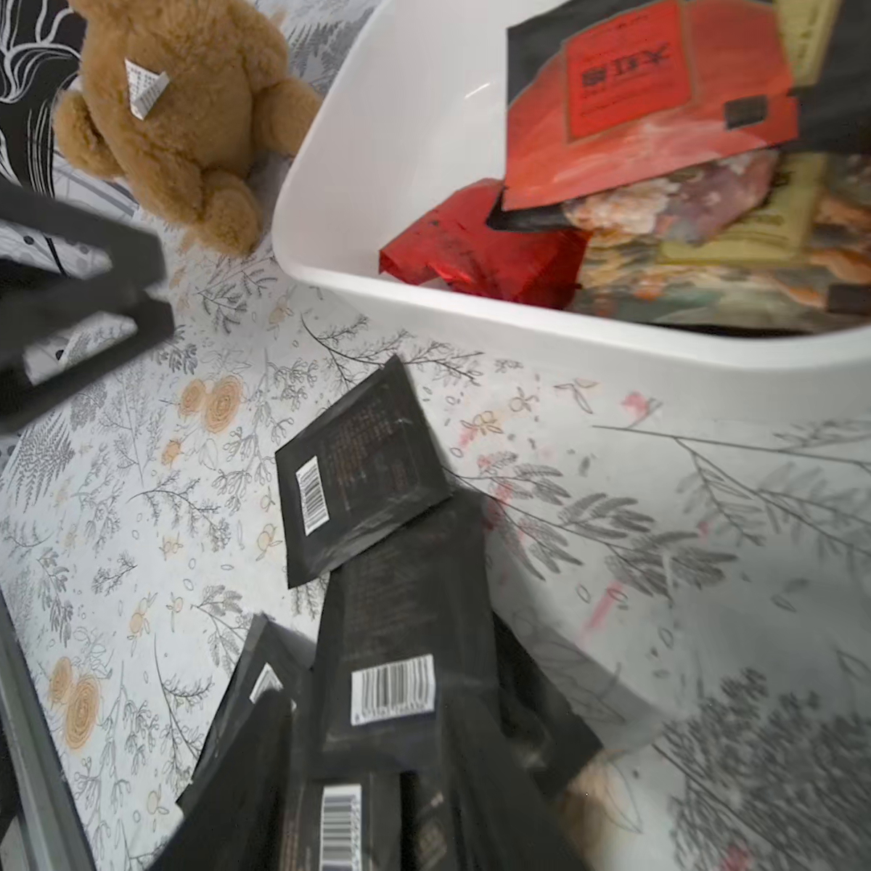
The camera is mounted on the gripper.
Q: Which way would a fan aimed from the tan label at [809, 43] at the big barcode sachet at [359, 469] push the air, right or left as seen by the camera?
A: left
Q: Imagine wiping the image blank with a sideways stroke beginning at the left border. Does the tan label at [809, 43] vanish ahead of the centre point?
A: no
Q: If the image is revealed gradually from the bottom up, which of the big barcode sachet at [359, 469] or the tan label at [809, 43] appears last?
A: the tan label
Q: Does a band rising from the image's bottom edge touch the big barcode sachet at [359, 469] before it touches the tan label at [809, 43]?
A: yes
